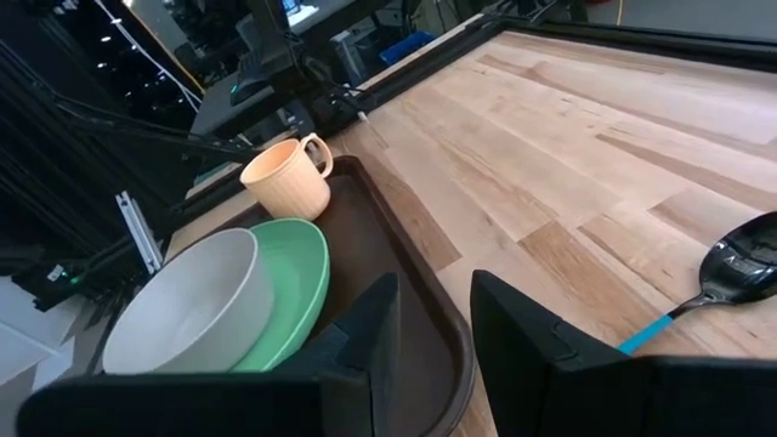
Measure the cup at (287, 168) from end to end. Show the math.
Physical size: about 11.3 cm
Endpoints: (268, 149), (325, 205)
Apparent size = sqrt((325 - 268)^2 + (205 - 149)^2) = 80 px
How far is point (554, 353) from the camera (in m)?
0.06
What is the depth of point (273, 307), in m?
0.40
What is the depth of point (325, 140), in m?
0.73
